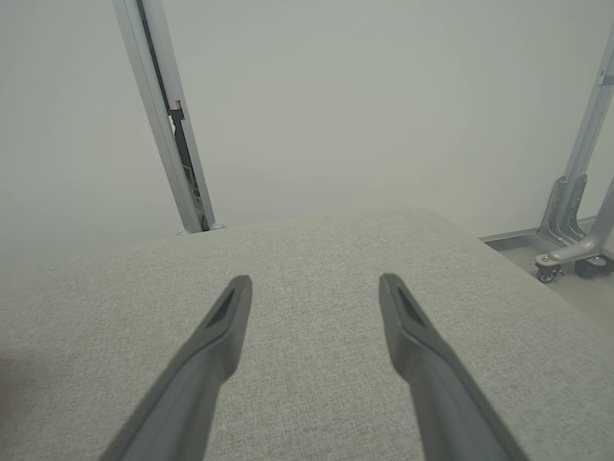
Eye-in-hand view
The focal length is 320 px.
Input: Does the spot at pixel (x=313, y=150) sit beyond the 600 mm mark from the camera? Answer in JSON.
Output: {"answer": true}
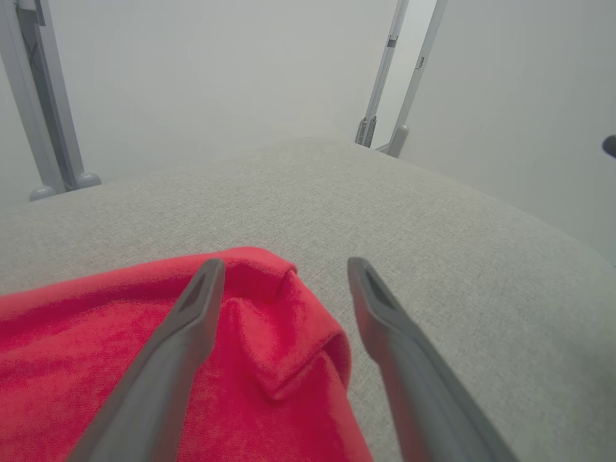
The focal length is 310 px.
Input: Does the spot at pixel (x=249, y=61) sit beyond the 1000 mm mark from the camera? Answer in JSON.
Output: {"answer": false}
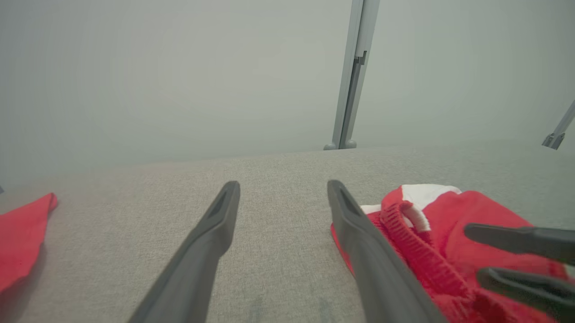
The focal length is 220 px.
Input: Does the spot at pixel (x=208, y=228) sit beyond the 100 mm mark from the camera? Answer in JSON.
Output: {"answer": false}
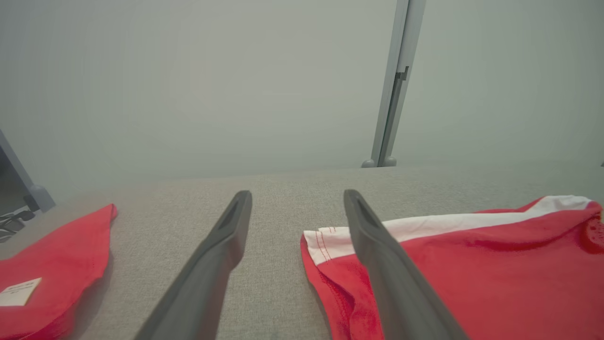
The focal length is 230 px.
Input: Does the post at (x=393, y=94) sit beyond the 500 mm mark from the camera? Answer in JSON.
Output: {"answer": true}
